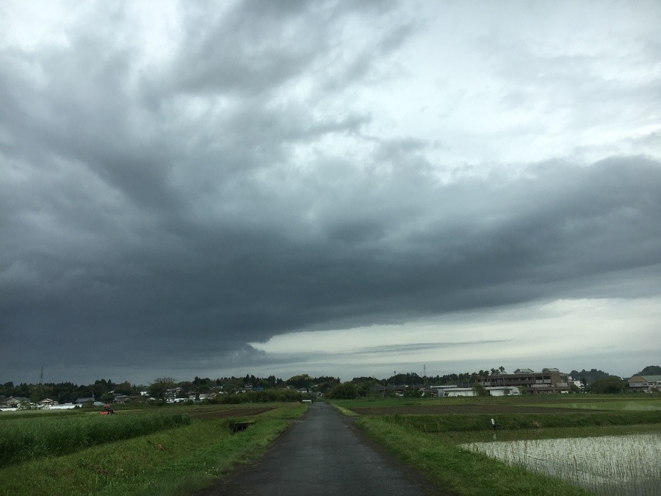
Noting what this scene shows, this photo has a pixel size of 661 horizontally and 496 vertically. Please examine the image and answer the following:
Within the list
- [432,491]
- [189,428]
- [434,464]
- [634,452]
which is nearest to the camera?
[432,491]

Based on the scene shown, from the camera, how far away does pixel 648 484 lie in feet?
61.8

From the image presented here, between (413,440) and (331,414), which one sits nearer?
(413,440)

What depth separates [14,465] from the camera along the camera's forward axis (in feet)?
65.8

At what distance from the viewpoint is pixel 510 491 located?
44.1 feet

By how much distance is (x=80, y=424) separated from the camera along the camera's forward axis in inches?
1145

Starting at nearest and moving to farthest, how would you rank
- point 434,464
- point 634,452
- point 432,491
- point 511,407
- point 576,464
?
point 432,491, point 434,464, point 576,464, point 634,452, point 511,407

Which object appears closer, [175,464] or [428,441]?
[175,464]

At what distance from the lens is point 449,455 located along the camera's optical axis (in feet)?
67.0

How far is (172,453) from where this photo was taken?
30703 mm

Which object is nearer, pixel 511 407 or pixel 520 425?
pixel 520 425

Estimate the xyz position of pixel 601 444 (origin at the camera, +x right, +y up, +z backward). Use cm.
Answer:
(1669, -1206, -3216)

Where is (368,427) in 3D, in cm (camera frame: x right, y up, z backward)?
(287, -1360, -3969)

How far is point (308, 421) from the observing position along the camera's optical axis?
55344mm

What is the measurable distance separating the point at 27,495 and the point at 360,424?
106 ft

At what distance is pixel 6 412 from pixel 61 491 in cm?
7377

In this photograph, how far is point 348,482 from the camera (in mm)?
16016

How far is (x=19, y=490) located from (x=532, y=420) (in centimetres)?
4649

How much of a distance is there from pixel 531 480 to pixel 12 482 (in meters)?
16.3

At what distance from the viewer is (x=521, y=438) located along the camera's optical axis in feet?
122

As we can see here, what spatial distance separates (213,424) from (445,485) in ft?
128

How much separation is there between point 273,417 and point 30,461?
4007 centimetres

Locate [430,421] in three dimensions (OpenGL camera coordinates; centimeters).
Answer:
(946, -1648, -4972)
